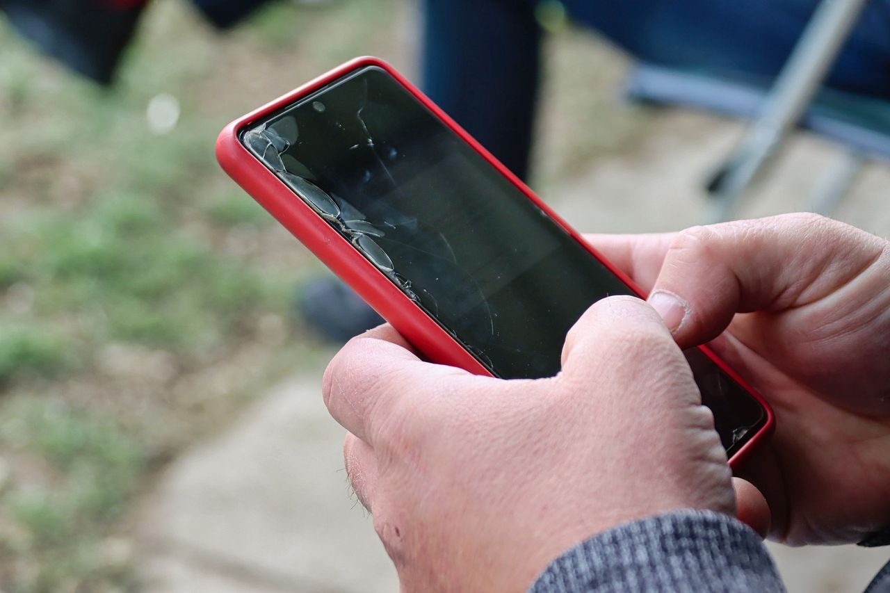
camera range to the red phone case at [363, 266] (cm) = 33
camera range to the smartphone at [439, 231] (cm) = 35
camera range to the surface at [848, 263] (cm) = 34
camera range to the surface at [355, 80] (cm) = 36
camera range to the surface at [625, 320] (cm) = 30
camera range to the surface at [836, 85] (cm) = 52
